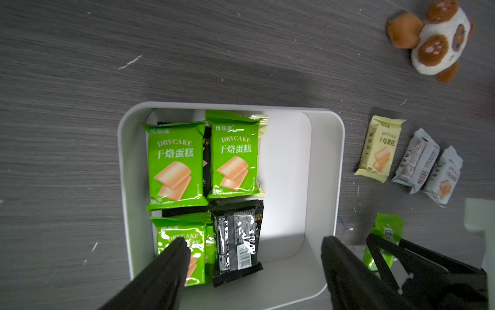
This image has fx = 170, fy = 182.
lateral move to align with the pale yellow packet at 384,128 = right by 18.0 centimetres
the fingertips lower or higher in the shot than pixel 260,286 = higher
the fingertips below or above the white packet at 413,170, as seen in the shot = below
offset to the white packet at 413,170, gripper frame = right by 24.4 centimetres / down by 5.3 centimetres / forward by 15.4 centimetres
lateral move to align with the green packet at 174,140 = left by 6.4 centimetres
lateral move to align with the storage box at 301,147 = right by 6.5 centimetres
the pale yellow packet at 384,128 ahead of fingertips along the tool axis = 15.6 centimetres
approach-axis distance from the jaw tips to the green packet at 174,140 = 7.4 centimetres
